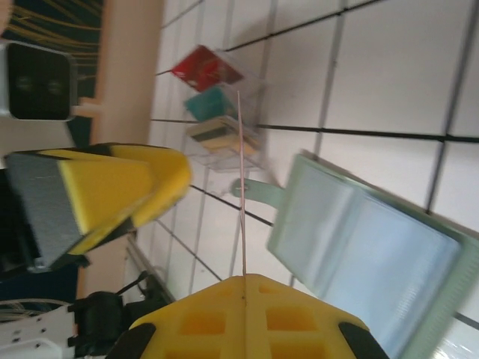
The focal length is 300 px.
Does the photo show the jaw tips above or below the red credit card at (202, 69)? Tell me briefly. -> In the photo, the jaw tips are below the red credit card at (202, 69).
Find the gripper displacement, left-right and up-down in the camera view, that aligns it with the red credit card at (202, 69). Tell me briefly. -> Roughly 0.043 meters to the left and 0.040 meters up.
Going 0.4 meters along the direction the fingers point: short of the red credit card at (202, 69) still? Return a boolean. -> False
